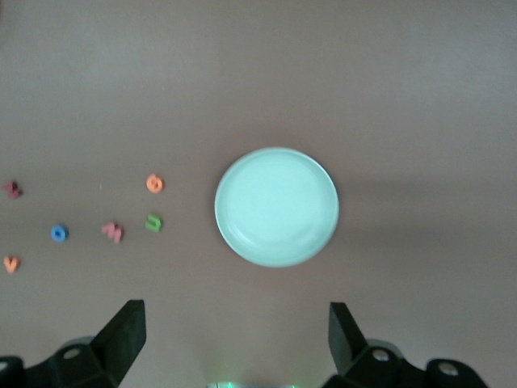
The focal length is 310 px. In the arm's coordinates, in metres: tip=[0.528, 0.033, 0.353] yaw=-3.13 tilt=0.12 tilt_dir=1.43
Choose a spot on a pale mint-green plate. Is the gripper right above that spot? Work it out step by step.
Pale mint-green plate: pixel (277, 204)
Going straight down, the gripper lands at: (255, 180)
Offset right in the image ≈ 0.036 m
Offset up in the image ≈ -0.041 m
Image right, in the arm's axes = (cos(yaw), sin(yaw)) = (cos(-3.13), sin(-3.13)) = (-1.000, -0.012)
Image up, in the arm's axes = (-sin(yaw), cos(yaw)) = (0.012, -1.000)
Move = offset right × image right + offset up × image up = 0.036 × (-1.000, -0.012) + (-0.041) × (0.012, -1.000) = (-0.036, 0.041) m
New position = tip + move = (0.528, 0.033) + (-0.036, 0.041) = (0.492, 0.074) m
Distance to move = √((-0.036)² + 0.041²) = 0.055 m
Lined up (within 0.02 m)? 0.055 ≥ 0.02, so no
